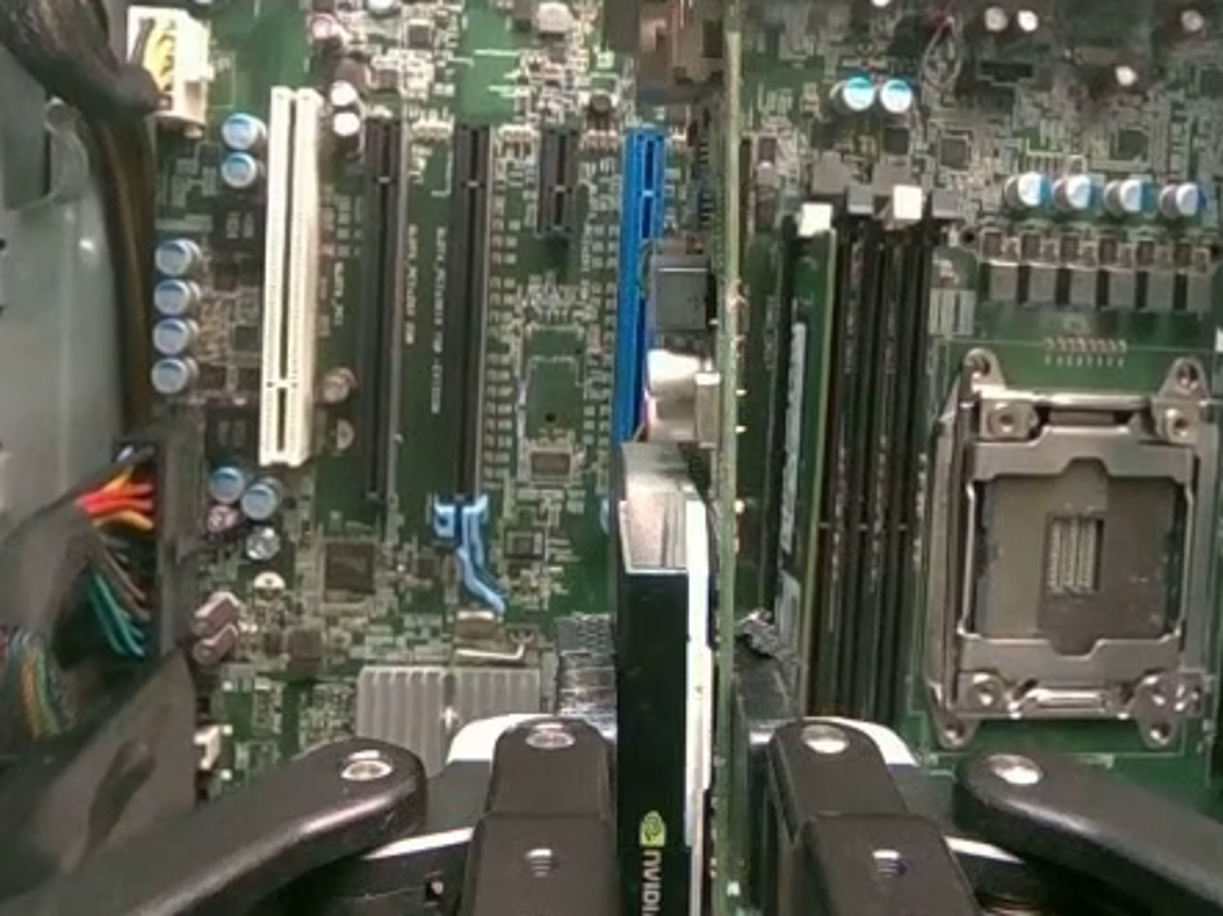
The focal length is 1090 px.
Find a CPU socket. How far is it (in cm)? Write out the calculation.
Pixel: (1072, 535)
Edges: (1063, 717), (1076, 390)
Size in pixels = √((1076 − 1063)² + (717 − 390)²) = 327 px
Real size ≈ 8.4 cm
Distance from the camera = focal length × real size / size in pixels = 1090 × 8.4 / 327 = 28.0 cm
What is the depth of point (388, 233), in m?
0.258
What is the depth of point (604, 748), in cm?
10.9
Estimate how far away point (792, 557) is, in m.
0.253
